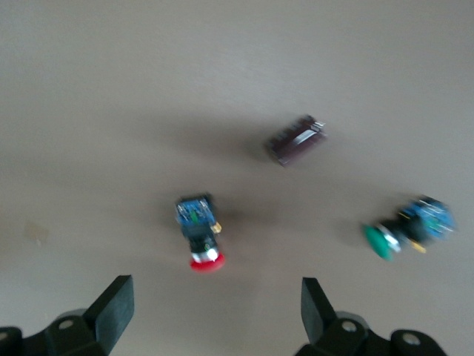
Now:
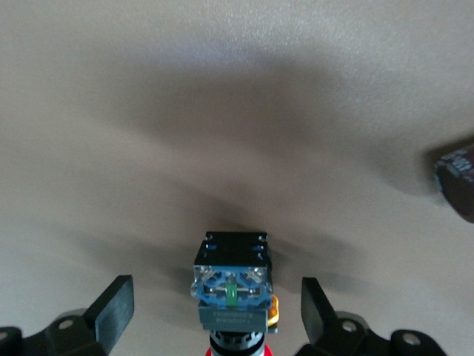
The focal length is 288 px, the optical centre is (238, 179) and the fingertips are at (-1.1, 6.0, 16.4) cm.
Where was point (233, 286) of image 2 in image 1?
[195, 214]
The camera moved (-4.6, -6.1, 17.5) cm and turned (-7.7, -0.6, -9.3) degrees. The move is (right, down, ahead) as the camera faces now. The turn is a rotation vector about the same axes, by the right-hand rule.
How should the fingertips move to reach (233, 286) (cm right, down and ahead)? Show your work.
Same point in image 1: (195, 214)
Lens distortion: small
Without the rotation = (195, 214) rotated by (7.7, 0.6, 9.3) degrees = (196, 168)
Shift in y = 168 - 286 = -118 px
Pixels from centre = 168 - 179 = -11 px
Depth = (focal length · move down - pixels from centre · move ahead) / shift = (288 · (-6.1) - (-11) · 17.5) / (-118) = (-1756.8 - (-192.5)) / (-118) = -1564.3 / (-118) = 13.3 cm
Right of the camera = (x - centre x) · depth / focal length = (233 - 238) · 13.3 / 288 = -0.2 cm
Down from the camera = (y - centre y) · depth / focal length = (286 - 179) · 13.3 / 288 = 4.9 cm
Offset = (right, down, depth) - fingertips = (-0.2, 4.9, 13.3) - (-1.1, 6.0, 16.4) = (0.9, -1.1, -3.1) cm
Between the fingers? maybe
